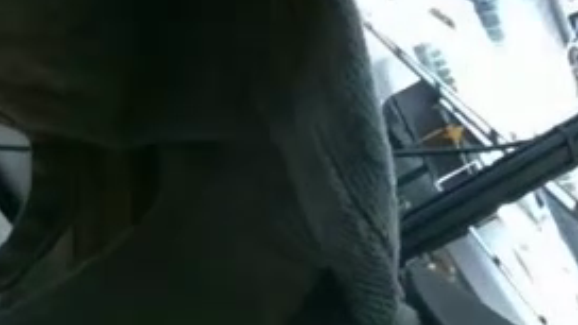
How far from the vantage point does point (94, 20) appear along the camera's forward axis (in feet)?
0.339

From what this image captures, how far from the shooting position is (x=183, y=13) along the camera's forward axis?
0.338 feet

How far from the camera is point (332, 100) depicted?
0.093 metres

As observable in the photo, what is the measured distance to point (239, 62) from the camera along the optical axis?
103mm

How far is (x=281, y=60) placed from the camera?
0.097 m

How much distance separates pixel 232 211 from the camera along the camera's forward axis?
111 millimetres

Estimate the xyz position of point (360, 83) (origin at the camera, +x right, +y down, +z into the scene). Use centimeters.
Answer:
(1.0, -1.0, 9.3)

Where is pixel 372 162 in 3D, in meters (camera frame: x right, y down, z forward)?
(0.011, 0.000, 0.093)

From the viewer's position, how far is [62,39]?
0.105 meters

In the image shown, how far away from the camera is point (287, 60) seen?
0.096 metres

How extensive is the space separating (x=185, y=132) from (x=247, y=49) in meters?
0.020

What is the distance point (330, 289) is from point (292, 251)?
0.046 feet

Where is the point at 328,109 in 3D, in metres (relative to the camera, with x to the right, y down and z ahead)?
(0.005, -0.007, 0.093)

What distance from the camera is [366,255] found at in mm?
90
